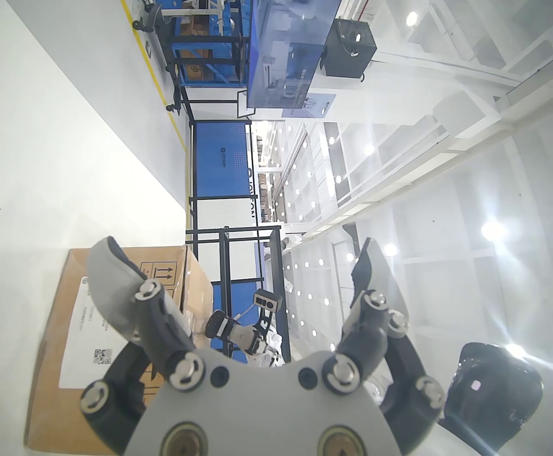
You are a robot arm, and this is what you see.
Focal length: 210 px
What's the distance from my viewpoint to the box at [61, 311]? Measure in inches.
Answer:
8.7 in.
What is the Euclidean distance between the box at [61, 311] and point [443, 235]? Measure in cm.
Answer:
519.4 cm.
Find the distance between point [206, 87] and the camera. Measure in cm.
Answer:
296.4 cm.
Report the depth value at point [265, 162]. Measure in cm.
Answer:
581.4 cm.
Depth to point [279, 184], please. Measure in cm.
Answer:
617.2 cm.
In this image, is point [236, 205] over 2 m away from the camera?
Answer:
Yes.
